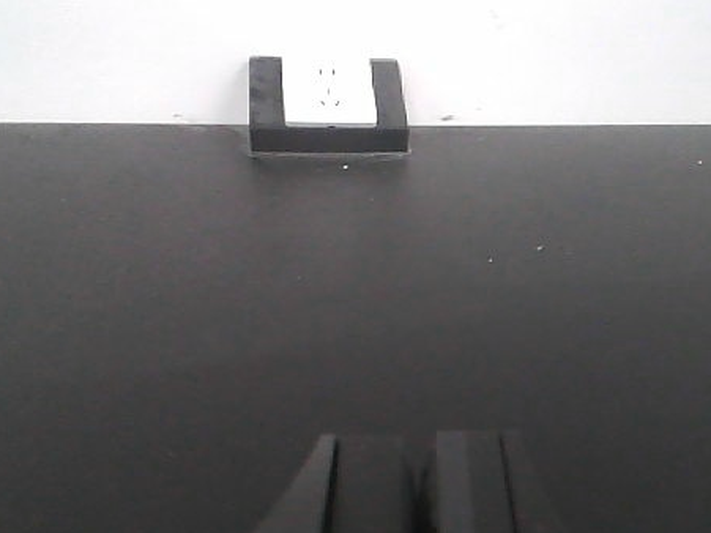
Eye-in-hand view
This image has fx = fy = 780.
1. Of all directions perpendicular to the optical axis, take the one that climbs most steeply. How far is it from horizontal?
Approx. 63 degrees
